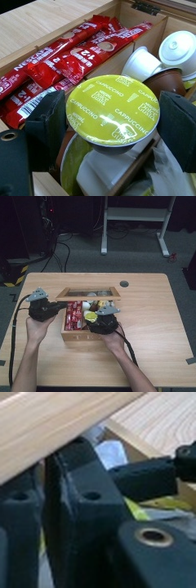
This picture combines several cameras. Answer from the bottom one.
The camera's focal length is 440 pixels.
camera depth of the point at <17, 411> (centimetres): 7.5
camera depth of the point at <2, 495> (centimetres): 7.9
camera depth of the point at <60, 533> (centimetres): 8.9
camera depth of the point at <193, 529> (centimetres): 28.4
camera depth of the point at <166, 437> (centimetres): 47.2
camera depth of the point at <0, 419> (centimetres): 7.2
